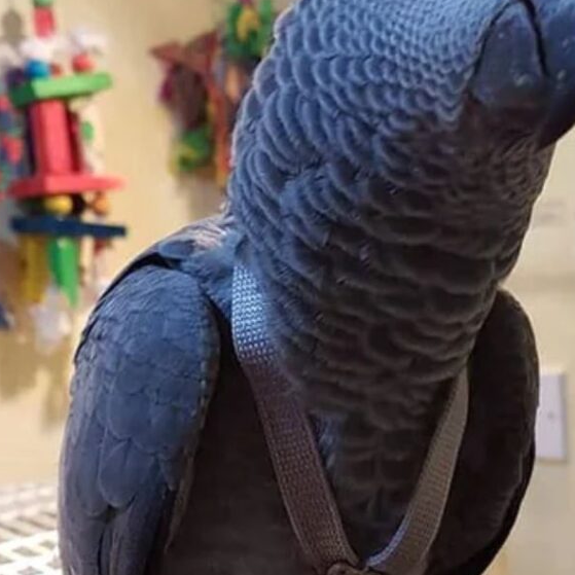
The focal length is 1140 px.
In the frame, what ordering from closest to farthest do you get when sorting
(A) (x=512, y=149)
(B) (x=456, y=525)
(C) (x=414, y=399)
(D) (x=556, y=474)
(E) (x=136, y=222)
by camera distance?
1. (A) (x=512, y=149)
2. (C) (x=414, y=399)
3. (B) (x=456, y=525)
4. (D) (x=556, y=474)
5. (E) (x=136, y=222)

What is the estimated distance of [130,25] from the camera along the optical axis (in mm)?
1788

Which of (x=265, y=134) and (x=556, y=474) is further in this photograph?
(x=556, y=474)

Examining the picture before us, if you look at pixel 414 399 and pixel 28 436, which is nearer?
pixel 414 399

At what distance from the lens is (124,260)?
177 cm

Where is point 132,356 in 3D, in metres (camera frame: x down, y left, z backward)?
(0.05, 0.11, -0.79)

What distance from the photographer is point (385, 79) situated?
0.66 m

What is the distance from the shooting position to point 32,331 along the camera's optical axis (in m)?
1.67

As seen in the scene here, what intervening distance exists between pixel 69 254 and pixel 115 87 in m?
0.31

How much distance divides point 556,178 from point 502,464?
1.93 ft

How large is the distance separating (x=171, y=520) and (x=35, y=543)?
0.65 m

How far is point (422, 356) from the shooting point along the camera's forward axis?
76 centimetres

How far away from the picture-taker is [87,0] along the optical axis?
1740 mm

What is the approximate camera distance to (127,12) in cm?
178

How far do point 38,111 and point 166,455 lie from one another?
3.02ft

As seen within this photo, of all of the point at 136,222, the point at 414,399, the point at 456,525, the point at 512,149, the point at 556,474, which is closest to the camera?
the point at 512,149

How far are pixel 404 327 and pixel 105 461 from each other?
0.78ft

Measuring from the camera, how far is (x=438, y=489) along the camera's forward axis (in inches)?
31.8

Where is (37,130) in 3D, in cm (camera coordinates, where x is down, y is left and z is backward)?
(-22, 34, -158)

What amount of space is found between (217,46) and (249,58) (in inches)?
3.8

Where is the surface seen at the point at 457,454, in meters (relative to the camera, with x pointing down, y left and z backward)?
(0.13, -0.13, -0.85)

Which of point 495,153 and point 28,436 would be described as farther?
point 28,436

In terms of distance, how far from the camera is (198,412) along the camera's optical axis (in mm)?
764
